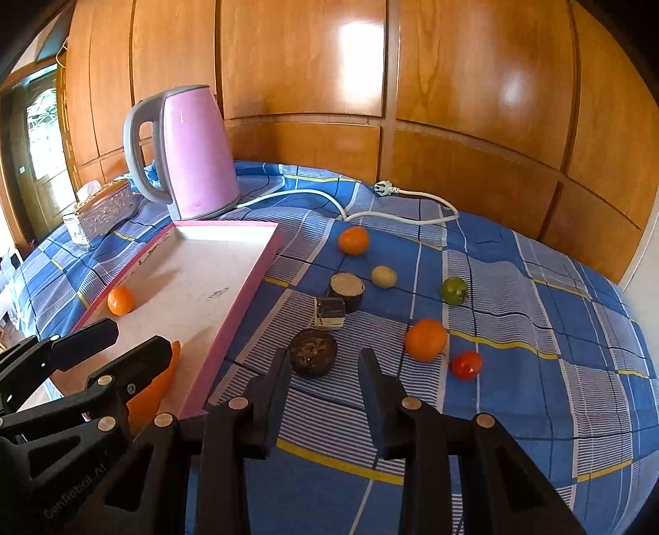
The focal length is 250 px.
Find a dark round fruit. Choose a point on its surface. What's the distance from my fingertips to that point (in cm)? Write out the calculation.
Where the fingertips would meet: pixel (326, 356), depth ~ 12.9 cm
Dark round fruit: pixel (313, 352), depth ~ 19.4 cm
Ahead = object depth - fingertip depth = 19.4 - 12.9 = 6.5 cm
Right of the fingertips ~ -0.9 cm
Down from the fingertips ~ 1.5 cm
Distance = sqrt(ahead**2 + right**2 + down**2) = sqrt(6.5**2 + (-0.9)**2 + 1.5**2) = 6.7 cm
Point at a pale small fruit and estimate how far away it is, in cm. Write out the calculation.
Location: (384, 276)
Edges: (372, 269), (395, 285)
Apparent size = sqrt((395 - 372)**2 + (285 - 269)**2) = 28 px
Physical size ~ 3.2 cm
Depth = focal length * physical size / apparent size = 250 * 3.2 / 28 = 28.6 cm
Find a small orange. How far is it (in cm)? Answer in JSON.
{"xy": [120, 301], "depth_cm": 21.9}
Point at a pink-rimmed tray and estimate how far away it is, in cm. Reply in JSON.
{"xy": [243, 288], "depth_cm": 22.7}
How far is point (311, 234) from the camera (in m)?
0.359
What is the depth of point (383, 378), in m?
0.090
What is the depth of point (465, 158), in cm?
38.4
